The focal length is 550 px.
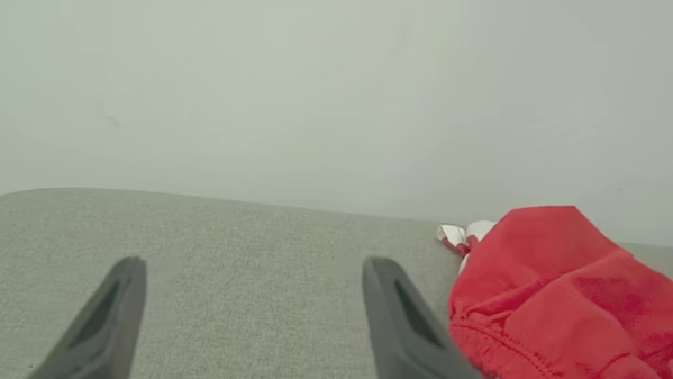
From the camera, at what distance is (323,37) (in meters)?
0.557

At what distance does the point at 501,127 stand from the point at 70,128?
463 millimetres

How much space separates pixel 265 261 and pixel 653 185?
1.541ft

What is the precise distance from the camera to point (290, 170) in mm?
604

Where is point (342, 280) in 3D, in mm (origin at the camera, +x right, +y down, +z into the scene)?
(3, 57, 338)

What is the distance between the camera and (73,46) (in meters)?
0.546

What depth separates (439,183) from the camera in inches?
24.28

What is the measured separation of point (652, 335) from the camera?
0.961 ft

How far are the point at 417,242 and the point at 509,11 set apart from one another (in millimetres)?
269

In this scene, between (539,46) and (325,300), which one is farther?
(539,46)

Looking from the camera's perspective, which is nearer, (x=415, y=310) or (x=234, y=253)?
(x=415, y=310)

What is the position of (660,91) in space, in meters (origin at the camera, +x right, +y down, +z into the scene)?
(0.313, -0.093, 0.589)

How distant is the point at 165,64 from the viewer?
559 millimetres

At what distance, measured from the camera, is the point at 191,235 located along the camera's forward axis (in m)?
0.375

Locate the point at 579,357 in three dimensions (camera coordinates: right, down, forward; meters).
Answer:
(0.095, 0.066, 0.221)

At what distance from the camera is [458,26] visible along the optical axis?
558mm

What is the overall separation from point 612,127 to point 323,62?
11.84 inches

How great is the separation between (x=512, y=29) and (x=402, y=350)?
1.739ft

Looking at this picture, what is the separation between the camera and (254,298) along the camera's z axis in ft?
1.015

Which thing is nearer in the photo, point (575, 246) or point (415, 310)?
point (415, 310)

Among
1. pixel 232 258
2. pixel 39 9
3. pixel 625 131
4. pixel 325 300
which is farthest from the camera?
pixel 625 131

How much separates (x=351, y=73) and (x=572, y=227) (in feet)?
0.990

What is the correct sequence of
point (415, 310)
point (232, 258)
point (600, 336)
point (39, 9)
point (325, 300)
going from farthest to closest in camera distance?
1. point (39, 9)
2. point (232, 258)
3. point (325, 300)
4. point (600, 336)
5. point (415, 310)
